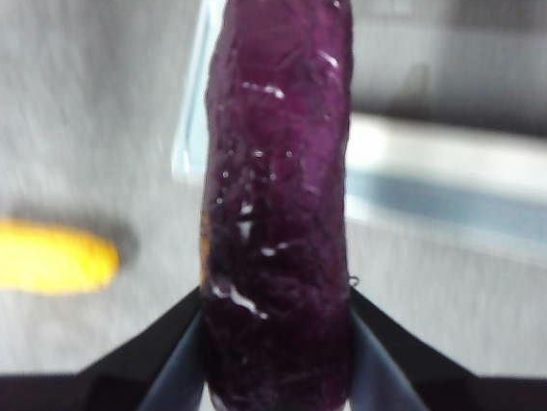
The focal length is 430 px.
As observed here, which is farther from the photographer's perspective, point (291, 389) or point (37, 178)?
point (37, 178)

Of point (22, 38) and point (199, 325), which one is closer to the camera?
point (199, 325)

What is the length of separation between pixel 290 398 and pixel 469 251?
0.163 meters

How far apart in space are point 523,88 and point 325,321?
184 mm

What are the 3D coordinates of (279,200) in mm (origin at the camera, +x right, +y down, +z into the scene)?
(1, -1, 92)

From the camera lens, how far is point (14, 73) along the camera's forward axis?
352mm

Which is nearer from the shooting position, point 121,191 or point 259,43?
point 259,43

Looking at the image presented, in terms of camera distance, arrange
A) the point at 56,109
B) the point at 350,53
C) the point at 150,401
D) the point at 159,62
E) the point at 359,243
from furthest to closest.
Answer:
the point at 56,109, the point at 159,62, the point at 359,243, the point at 350,53, the point at 150,401

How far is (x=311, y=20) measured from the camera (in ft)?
0.303

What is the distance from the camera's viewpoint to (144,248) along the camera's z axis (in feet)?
1.001

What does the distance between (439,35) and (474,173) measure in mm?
88

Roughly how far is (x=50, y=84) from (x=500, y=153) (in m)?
0.317

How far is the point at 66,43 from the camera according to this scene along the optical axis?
1.084 ft

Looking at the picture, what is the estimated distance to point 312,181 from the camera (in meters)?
0.092

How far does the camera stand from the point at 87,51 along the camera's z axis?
322mm

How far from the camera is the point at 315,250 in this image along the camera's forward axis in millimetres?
93

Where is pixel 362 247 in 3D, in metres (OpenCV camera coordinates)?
(0.051, 0.024, 0.245)

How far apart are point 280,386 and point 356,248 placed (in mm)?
160

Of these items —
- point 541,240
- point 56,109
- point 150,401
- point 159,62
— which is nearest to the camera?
point 150,401

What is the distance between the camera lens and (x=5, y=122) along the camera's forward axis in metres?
0.357

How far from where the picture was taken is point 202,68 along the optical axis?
0.284 m

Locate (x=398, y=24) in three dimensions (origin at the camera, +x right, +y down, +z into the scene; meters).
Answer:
(0.068, -0.098, 0.237)

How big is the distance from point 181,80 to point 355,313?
229 millimetres
